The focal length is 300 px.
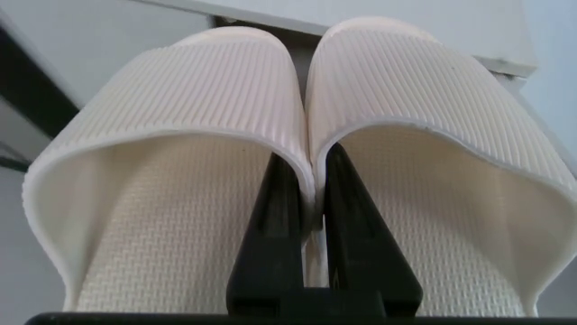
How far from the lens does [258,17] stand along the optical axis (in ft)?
1.098
